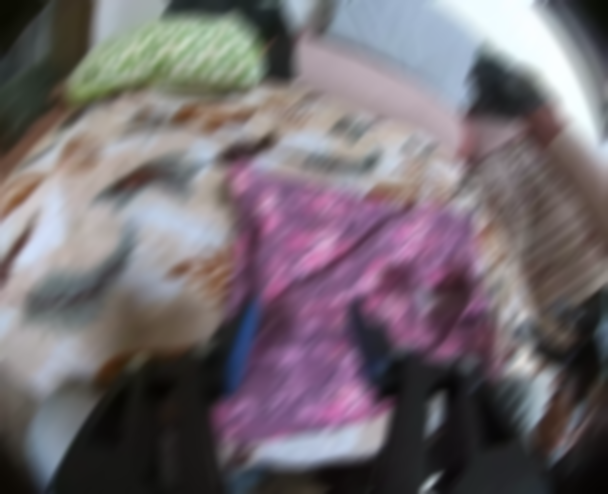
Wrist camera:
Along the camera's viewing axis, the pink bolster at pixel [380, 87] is 0.537 m out.
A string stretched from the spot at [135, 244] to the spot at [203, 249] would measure 0.075 m.
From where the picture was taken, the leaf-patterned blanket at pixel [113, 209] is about 0.210 m away.
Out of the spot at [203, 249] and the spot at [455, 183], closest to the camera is the spot at [203, 249].
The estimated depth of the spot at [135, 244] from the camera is 0.192 m.
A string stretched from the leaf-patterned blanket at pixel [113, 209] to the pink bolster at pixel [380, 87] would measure 0.701 m.
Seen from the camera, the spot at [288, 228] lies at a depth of 0.248 m.
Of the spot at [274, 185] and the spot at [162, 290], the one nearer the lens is the spot at [162, 290].
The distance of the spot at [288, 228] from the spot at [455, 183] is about 0.622 m.
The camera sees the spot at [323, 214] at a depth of 0.281 m.
